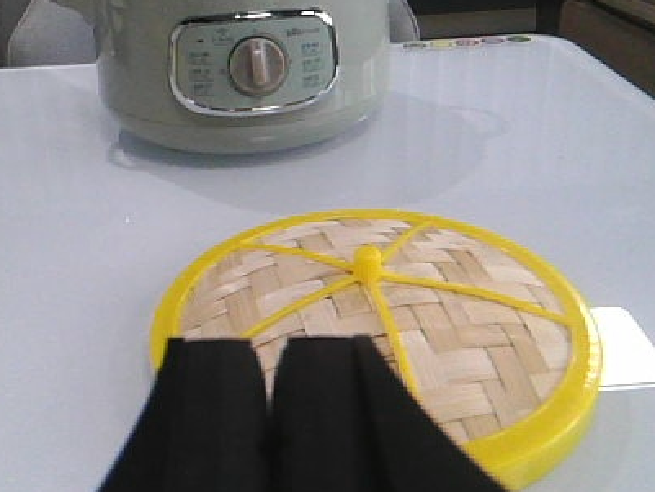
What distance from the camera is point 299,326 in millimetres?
377

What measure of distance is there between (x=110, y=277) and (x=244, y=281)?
104 millimetres

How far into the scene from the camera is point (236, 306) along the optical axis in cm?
40.0

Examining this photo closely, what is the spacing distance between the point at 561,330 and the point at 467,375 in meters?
0.063

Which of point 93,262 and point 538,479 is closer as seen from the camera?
point 538,479

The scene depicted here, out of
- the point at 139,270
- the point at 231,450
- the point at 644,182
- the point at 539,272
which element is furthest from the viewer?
the point at 644,182

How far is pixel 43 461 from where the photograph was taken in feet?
1.148

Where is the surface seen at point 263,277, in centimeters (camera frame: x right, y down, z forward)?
(-3.3, 1.6, 41.8)

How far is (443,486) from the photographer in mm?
84

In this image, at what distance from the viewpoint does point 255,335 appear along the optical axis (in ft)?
1.236

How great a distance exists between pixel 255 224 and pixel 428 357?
0.202m

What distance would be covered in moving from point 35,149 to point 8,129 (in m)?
0.059

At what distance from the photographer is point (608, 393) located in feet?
1.284

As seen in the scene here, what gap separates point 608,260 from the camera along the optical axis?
19.37 inches

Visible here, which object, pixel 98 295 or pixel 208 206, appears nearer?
pixel 98 295

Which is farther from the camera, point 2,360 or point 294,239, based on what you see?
point 294,239

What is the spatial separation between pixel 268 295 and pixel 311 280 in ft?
0.074

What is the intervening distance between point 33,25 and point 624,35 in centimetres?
107.9

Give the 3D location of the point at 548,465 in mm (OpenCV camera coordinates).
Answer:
(88, 87, 342)

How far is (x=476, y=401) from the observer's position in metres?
0.348

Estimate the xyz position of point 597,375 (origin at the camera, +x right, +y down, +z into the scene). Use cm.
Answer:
(11.7, 5.6, 37.2)

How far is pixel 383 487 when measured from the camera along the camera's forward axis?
86 mm

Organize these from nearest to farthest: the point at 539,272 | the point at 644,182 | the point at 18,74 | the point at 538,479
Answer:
1. the point at 538,479
2. the point at 539,272
3. the point at 644,182
4. the point at 18,74
